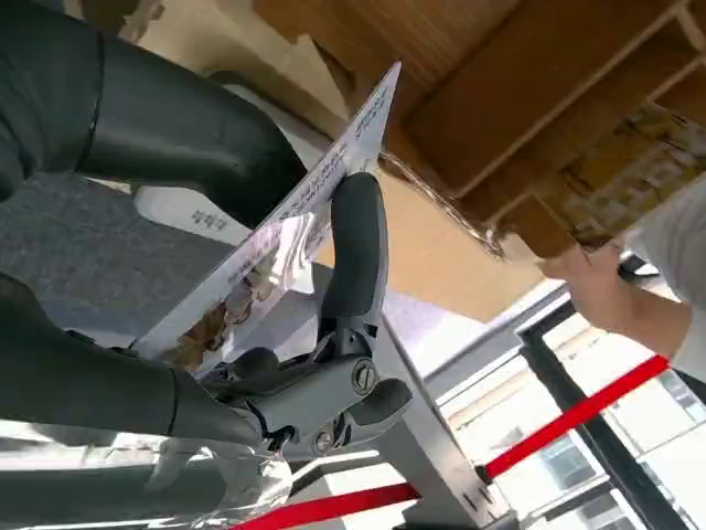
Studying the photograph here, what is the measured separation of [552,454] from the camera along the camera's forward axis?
343.2cm

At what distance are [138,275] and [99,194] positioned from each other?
13.29 inches

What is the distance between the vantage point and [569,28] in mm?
197

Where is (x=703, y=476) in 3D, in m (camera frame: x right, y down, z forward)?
(2.063, 1.250, 2.897)

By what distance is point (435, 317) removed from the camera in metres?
2.738

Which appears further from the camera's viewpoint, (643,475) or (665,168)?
(643,475)

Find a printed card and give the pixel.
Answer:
(284, 232)

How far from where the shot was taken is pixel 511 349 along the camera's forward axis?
348.2cm

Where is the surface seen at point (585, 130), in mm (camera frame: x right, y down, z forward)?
(97, -56, 205)

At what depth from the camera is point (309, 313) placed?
2.015 m

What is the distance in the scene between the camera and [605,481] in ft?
10.256

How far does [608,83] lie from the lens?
0.671 feet

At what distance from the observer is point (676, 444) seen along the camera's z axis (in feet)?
9.897

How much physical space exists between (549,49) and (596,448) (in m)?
3.439

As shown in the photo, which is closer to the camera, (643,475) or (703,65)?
(703,65)

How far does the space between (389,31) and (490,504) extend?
1.343 meters

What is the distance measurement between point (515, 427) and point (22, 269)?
343.7 centimetres

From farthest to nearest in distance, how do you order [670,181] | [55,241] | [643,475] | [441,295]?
[643,475] → [55,241] → [441,295] → [670,181]
